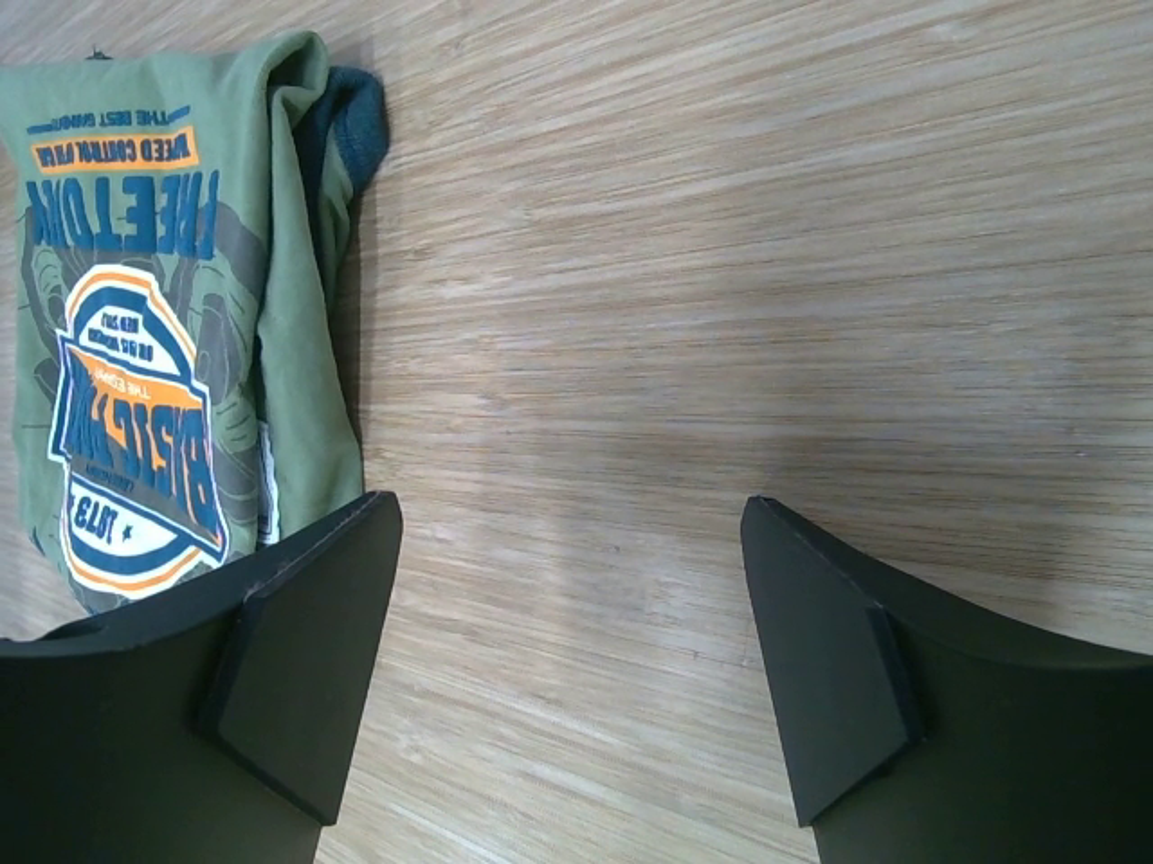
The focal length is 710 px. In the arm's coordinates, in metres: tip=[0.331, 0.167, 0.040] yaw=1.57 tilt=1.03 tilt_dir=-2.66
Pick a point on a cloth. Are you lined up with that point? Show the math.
Cloth: pixel (190, 184)
Where the gripper would land if lowered vertically: (636, 504)
Offset right in the picture ≈ -0.146 m
Offset up in the picture ≈ 0.096 m
Picture right, in the arm's axes = (cos(yaw), sin(yaw)) = (cos(1.57), sin(1.57)) = (0.001, 1.000)
Picture up, in the arm's axes = (-sin(yaw), cos(yaw)) = (-1.000, 0.001)
Move = offset right * picture right + offset up * picture up = -0.146 * (0.001, 1.000) + 0.096 * (-1.000, 0.001) = (-0.096, -0.146) m
New position = tip + move = (0.331, 0.167) + (-0.096, -0.146) = (0.235, 0.021) m
Length of the move = sqrt((-0.096)^2 + (-0.146)^2) = 0.175 m
Lined up (within 0.02 m)? 0.175 >= 0.02, so no
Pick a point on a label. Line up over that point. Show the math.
Label: pixel (141, 521)
Where the gripper would land if lowered vertically: (636, 504)
Offset right in the picture ≈ -0.197 m
Offset up in the picture ≈ -0.019 m
Picture right, in the arm's axes = (cos(yaw), sin(yaw)) = (cos(1.57), sin(1.57)) = (0.001, 1.000)
Picture up, in the arm's axes = (-sin(yaw), cos(yaw)) = (-1.000, 0.001)
Move = offset right * picture right + offset up * picture up = -0.197 * (0.001, 1.000) + (-0.019) * (-1.000, 0.001) = (0.019, -0.197) m
New position = tip + move = (0.331, 0.167) + (0.019, -0.197) = (0.350, -0.030) m
Length of the move = sqrt(0.019^2 + (-0.197)^2) = 0.198 m
Lined up before moving (within 0.02 m)? 0.198 >= 0.02, so no
